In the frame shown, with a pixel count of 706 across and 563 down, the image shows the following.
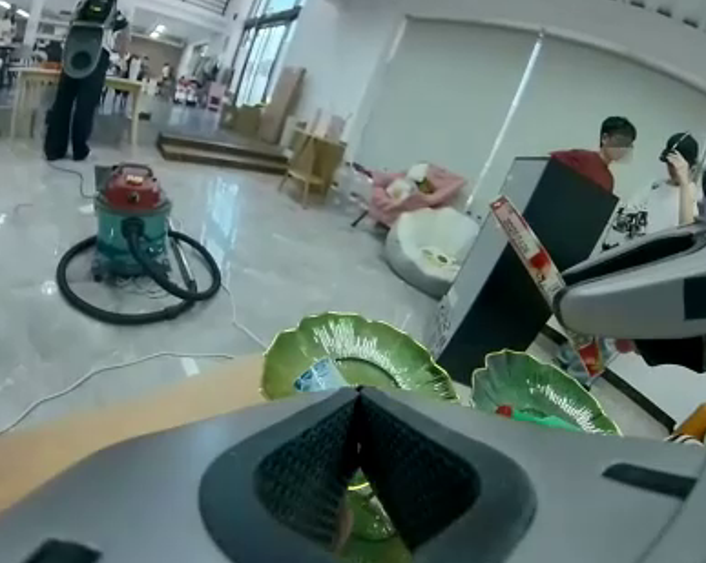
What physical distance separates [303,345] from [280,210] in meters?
2.260

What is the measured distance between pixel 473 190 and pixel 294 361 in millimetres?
2755

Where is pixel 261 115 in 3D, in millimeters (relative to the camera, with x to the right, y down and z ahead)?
(-1536, -2728, 3944)

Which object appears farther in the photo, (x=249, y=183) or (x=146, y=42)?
(x=146, y=42)

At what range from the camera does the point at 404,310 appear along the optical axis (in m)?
1.698

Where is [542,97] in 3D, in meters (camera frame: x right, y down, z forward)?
(1.761, -1.656, 1.884)

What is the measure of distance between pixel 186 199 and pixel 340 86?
2575 millimetres

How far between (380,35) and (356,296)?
3.265m

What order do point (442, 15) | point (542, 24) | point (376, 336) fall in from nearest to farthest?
point (376, 336), point (542, 24), point (442, 15)

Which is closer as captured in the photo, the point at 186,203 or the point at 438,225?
the point at 186,203

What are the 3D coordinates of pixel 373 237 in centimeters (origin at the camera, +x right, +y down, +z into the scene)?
(19.3, -42.0, 261.1)

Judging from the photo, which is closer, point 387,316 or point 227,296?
point 227,296

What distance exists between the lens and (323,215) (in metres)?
2.644

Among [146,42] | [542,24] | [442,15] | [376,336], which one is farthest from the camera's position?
[146,42]

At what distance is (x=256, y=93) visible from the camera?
15.698 feet

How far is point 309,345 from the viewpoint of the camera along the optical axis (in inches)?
11.33

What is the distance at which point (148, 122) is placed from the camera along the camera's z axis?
8.540 feet

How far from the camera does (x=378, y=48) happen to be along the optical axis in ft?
8.697

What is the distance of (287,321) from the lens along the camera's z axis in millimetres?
1236

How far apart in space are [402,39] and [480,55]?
109.0 centimetres

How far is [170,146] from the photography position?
2.529 metres

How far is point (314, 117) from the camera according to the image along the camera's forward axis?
2383 mm

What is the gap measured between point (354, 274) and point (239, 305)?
85.3 centimetres
